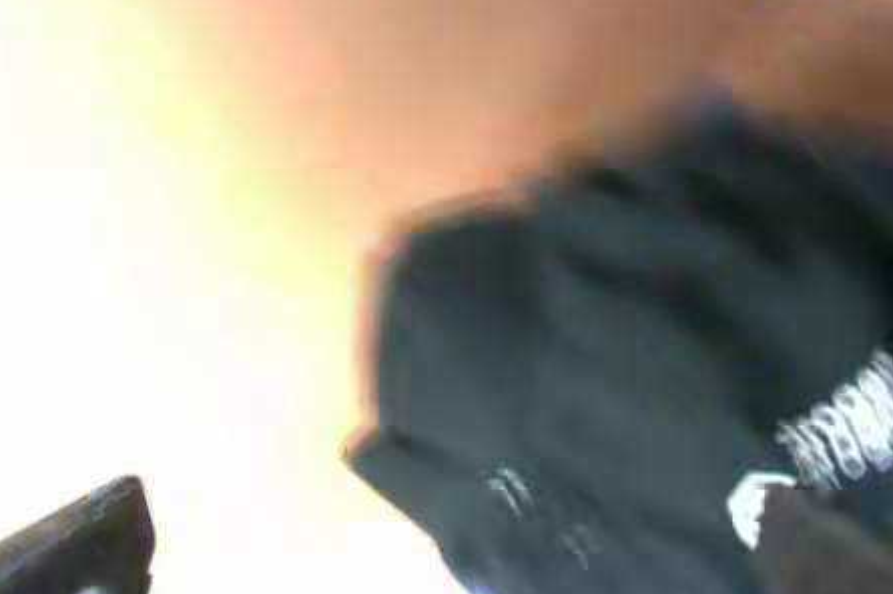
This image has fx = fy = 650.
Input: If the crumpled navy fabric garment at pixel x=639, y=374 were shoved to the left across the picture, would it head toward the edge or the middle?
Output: the middle
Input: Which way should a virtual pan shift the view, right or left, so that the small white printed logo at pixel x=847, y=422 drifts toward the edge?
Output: left
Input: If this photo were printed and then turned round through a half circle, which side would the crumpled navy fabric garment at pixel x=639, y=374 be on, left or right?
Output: left
